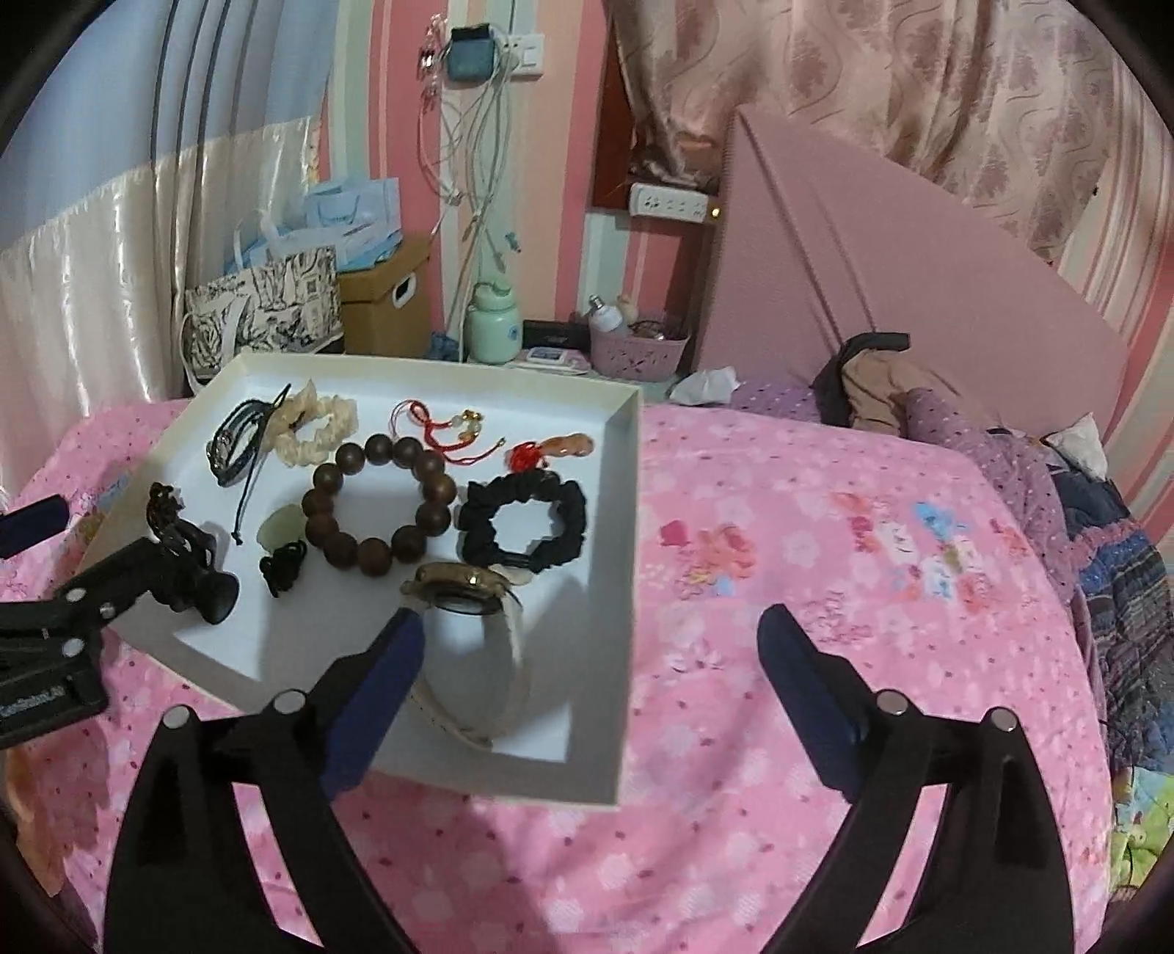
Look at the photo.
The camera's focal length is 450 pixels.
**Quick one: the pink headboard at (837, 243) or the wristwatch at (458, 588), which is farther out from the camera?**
The pink headboard.

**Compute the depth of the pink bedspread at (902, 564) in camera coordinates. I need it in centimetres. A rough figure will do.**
Approx. 23 centimetres.

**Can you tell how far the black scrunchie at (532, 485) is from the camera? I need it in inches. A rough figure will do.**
Approx. 9 inches.

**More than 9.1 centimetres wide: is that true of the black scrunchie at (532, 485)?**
No.

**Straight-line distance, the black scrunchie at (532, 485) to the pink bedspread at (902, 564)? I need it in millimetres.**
Approx. 233 millimetres.

